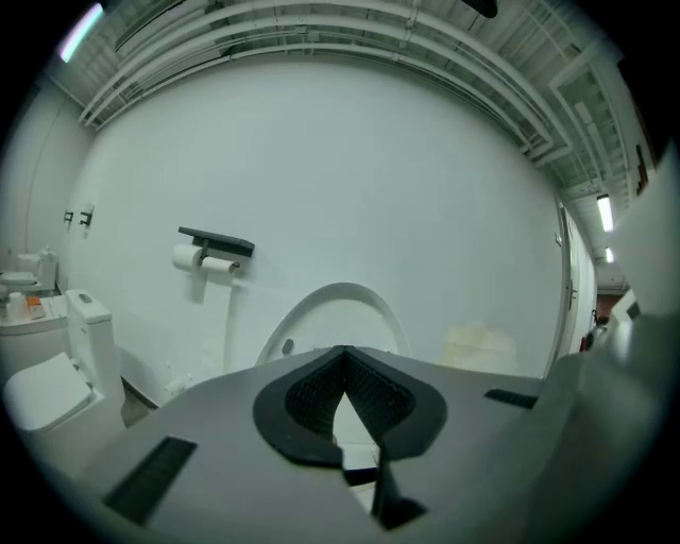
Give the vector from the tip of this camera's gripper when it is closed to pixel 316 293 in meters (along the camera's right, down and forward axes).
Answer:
(-0.070, 0.005, 0.280)

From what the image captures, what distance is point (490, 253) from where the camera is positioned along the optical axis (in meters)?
0.630

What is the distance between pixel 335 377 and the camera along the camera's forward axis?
92 mm

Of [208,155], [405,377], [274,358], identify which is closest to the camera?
[405,377]

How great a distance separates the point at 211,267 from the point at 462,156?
1280mm

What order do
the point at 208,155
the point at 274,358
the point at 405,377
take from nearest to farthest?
the point at 405,377, the point at 274,358, the point at 208,155

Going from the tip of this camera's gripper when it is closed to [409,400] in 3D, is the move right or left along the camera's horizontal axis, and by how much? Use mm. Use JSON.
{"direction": "right", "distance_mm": 20}

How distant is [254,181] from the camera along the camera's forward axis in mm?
542

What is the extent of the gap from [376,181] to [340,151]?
0.202 metres

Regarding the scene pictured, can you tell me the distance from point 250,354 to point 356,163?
0.852 m

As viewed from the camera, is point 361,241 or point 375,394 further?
point 361,241

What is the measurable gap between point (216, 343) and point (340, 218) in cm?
62.2

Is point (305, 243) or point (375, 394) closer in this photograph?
point (375, 394)

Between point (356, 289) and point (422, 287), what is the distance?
317mm

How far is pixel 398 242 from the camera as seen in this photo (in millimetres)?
579

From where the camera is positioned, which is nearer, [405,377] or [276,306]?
[405,377]

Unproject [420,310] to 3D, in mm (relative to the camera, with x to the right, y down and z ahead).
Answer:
(302, 155, 568)

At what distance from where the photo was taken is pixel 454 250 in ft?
1.980

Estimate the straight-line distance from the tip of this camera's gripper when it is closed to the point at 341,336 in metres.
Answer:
0.308

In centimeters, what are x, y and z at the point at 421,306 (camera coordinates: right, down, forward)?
(30.7, 13.9, 57.0)

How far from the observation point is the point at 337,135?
586 millimetres

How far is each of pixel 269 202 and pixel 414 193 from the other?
58.3 cm

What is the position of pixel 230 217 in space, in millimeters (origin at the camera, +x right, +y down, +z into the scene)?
(-425, -203, 527)

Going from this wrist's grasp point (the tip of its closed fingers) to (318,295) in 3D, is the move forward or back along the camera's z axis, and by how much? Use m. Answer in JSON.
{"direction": "forward", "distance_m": 0.291}

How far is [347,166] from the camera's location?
58.1 cm

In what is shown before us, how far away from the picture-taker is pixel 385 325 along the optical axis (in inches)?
16.55

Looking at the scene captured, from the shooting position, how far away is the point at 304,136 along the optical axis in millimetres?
572
